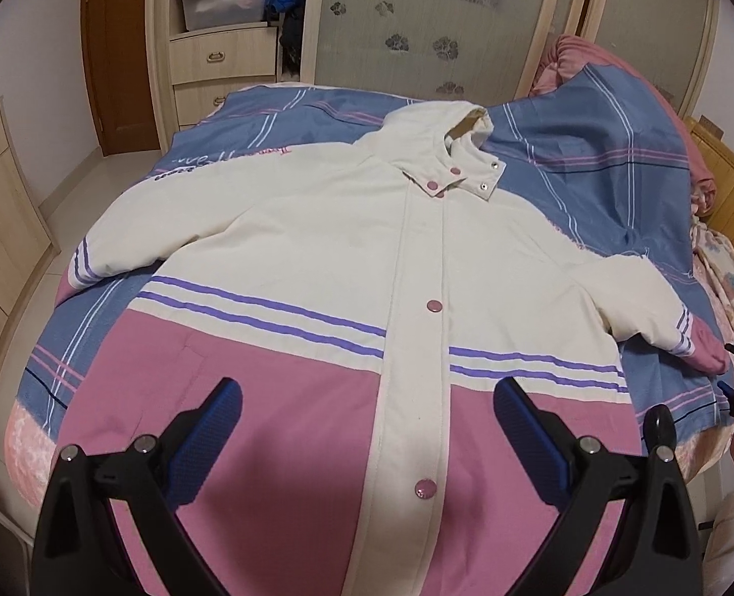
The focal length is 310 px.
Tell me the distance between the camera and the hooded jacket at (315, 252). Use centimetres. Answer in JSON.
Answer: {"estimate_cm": 29.6}
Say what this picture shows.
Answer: A cream and pink hooded jacket with purple stripes is spread out on a bed, with two black robot grippers in front of it.
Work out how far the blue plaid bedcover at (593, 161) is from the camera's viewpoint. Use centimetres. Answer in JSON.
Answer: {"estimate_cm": 55.2}
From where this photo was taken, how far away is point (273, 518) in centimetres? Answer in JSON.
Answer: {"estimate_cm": 15.1}
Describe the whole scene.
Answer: A bedroom is seen from above a bed with a blue, striped cover, on which a cream and pink hooded jacket lies flat. Black gripper fingers with blue inner pads reach in from the bottom of the view. Behind the bed are light wood drawers, paneled cabinet doors with paw-like prints and a brown door.
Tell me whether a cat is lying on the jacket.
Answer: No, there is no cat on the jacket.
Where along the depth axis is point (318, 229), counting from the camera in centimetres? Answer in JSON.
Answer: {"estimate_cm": 31.7}
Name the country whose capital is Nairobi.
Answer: Nairobi is the capital of Kenya.
